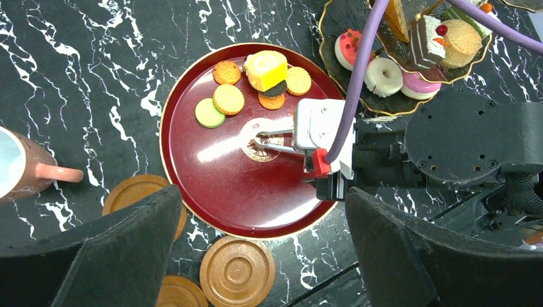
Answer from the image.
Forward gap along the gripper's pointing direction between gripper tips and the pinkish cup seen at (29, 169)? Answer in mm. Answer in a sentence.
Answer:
Projected onto the approach axis, the distance from the fingertips to the pinkish cup seen at (29, 169) comes to 86 millimeters.
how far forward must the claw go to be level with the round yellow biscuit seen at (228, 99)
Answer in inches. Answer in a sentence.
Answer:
Counting only the direction the gripper points, the round yellow biscuit seen at (228, 99) is ahead of the jaw tips by 9.8 inches.
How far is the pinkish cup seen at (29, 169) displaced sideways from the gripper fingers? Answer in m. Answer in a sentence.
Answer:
Measured left/right from the fingertips, the pinkish cup seen at (29, 169) sits 0.240 meters left.
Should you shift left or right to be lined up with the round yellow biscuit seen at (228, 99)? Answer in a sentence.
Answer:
Relative to my fingers, the round yellow biscuit seen at (228, 99) is on my left.
